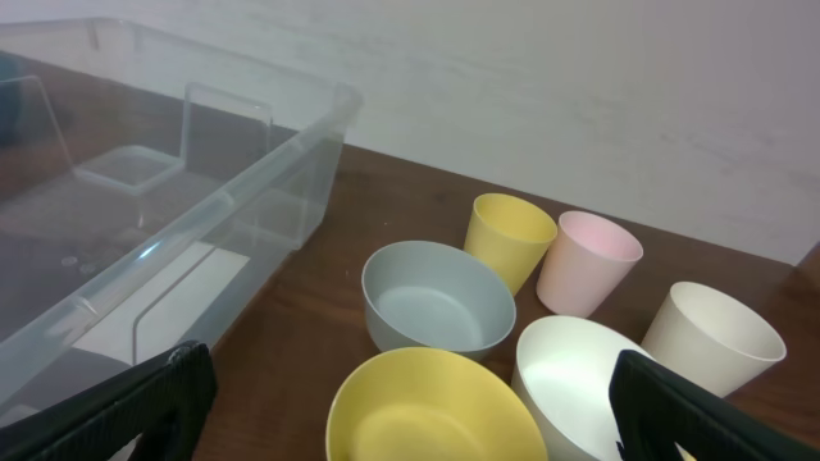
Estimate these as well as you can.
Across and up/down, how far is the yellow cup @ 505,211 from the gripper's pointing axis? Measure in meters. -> 0.092 meters to the right and 0.078 meters down
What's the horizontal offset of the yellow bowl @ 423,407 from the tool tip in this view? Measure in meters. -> 0.010 meters to the right
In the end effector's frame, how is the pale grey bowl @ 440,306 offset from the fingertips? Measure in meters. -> 0.028 meters to the right, 0.142 meters down and 0.231 meters forward
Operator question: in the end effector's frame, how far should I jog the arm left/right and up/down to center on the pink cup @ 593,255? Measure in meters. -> 0.154 meters to the right and 0.092 meters down
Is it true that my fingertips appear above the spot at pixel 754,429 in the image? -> yes
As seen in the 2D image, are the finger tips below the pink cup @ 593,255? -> yes
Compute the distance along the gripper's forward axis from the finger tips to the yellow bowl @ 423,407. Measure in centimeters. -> 12.7 centimeters
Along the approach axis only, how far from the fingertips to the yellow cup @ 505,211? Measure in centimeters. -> 29.4 centimeters
